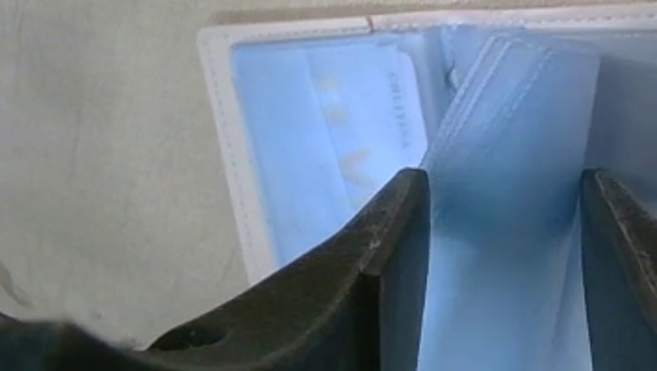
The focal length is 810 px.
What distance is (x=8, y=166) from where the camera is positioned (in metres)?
0.326

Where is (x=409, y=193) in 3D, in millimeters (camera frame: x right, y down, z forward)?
(13, 1, 129)

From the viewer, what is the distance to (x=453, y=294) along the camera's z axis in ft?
0.543

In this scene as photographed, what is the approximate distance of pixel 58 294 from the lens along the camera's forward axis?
13.25 inches

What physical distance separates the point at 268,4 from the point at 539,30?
0.257 ft

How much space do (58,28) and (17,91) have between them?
39 millimetres

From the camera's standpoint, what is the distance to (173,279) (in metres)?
0.285

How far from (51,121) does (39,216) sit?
0.043m

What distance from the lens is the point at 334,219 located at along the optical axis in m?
0.214

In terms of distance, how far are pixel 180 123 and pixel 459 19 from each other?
106 mm

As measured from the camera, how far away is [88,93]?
0.914 ft

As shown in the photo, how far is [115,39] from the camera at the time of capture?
260 mm

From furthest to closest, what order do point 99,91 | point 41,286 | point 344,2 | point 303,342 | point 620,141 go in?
point 41,286 → point 99,91 → point 344,2 → point 620,141 → point 303,342

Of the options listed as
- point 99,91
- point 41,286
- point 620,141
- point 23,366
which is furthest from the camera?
point 41,286

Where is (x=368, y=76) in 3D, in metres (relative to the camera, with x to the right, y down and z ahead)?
(0.010, -0.025, 0.190)

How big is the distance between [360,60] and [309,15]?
0.96 inches

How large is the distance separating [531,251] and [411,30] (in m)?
0.059

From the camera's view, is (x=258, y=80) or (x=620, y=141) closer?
(x=620, y=141)

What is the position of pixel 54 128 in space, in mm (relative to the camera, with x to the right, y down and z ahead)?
(-90, -20, 298)

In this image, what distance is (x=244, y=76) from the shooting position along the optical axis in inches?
8.51

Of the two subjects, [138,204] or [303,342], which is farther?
[138,204]

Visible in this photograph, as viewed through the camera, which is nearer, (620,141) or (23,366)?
(23,366)

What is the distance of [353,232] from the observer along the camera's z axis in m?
0.113
